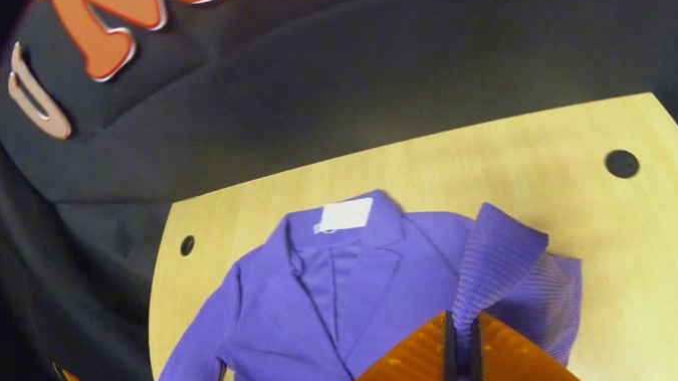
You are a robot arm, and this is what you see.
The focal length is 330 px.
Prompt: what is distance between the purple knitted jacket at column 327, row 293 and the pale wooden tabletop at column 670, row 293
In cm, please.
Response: 43.3

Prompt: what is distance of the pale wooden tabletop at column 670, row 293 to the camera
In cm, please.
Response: 19.8

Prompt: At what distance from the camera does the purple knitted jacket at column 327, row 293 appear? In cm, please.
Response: 41.8

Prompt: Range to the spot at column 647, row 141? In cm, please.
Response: 30.6

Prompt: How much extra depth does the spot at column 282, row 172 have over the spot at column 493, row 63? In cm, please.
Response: 29.1

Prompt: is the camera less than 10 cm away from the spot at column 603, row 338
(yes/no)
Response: no

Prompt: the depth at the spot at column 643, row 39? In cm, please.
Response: 22.3

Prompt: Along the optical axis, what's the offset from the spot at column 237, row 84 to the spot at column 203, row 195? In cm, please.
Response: 34.1

